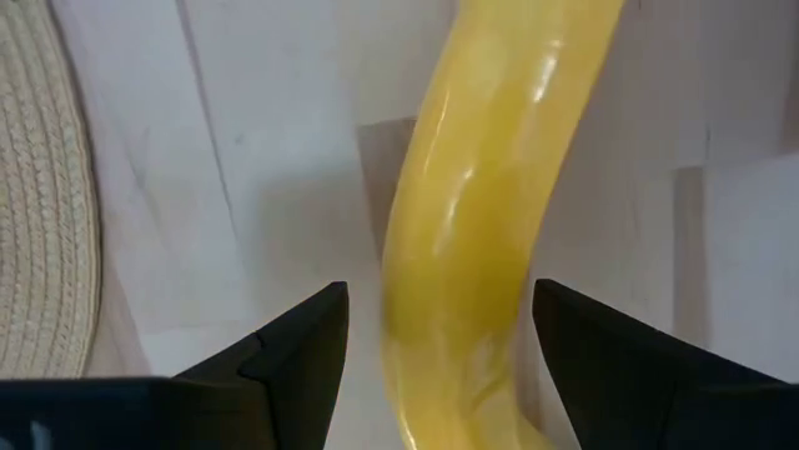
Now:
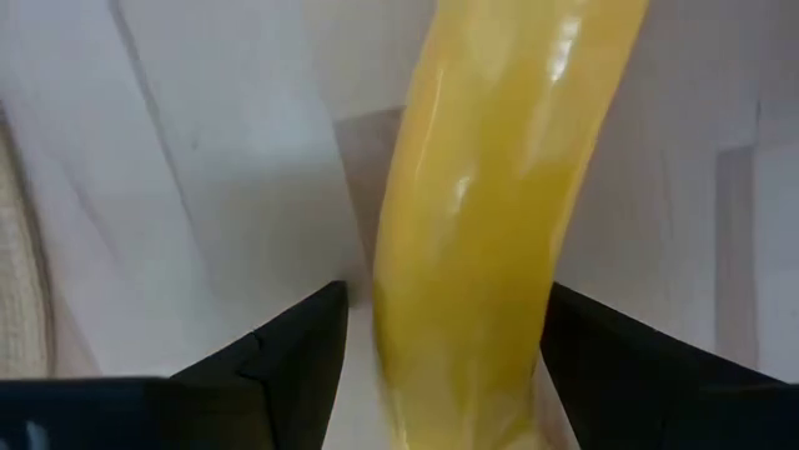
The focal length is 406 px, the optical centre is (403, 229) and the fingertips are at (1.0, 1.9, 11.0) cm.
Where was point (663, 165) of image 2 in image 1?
[629, 178]
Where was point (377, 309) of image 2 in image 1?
[385, 294]
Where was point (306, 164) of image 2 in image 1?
[331, 162]
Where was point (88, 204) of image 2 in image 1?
[144, 185]
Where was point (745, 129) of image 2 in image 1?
[696, 153]
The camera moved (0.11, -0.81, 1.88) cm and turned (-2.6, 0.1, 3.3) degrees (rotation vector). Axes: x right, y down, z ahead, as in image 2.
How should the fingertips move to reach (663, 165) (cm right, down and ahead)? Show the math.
In image 1: (629, 178)
Lens distortion: small
With the camera's turn undone = (629, 178) rotated by (2.6, -0.1, -3.3) degrees = (626, 146)
Parallax in x = 626 − 663 = -37 px
Pixels from centre = 626 − 403 = 223 px
Depth = (focal length × move right − pixels from centre × move ahead) ÷ parallax = (406 × 0.11 − 223 × 1.88) ÷ (-37) = (44.66 − 419.24) ÷ (-37) = -374.58 ÷ (-37) = 10.1 cm
Right of the camera = (x − centre x) × depth ÷ focal length = (663 − 403) × 10.1 ÷ 406 = 6.5 cm
Down from the camera = (y − centre y) × depth ÷ focal length = (165 − 229) × 10.1 ÷ 406 = -1.6 cm
From the fingertips = (right, down, depth) − fingertips = (6.5, -1.6, 10.1) − (1.0, 1.9, 11.0) = (5.5, -3.5, -0.9) cm
Would closing now pinch that exact spot? no
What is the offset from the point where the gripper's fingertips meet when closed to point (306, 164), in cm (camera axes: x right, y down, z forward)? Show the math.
In image 1: (331, 162)
Lens distortion: small
With the camera's turn undone = (331, 162) rotated by (2.6, -0.1, -3.3) degrees = (325, 147)
Parallax in x = 325 − 306 = 19 px
Pixels from centre = 325 − 403 = -78 px
Depth = (focal length × move right − pixels from centre × move ahead) ÷ parallax = (406 × 0.11 − (-78) × 1.88) ÷ 19 = (44.66 − (-146.64)) ÷ 19 = 191.3 ÷ 19 = 10.1 cm
Right of the camera = (x − centre x) × depth ÷ focal length = (306 − 403) × 10.1 ÷ 406 = -2.4 cm
Down from the camera = (y − centre y) × depth ÷ focal length = (164 − 229) × 10.1 ÷ 406 = -1.6 cm
From the fingertips = (right, down, depth) − fingertips = (-2.4, -1.6, 10.1) − (1.0, 1.9, 11.0) = (-3.4, -3.5, -0.9) cm
Would closing now pinch that exact spot? no
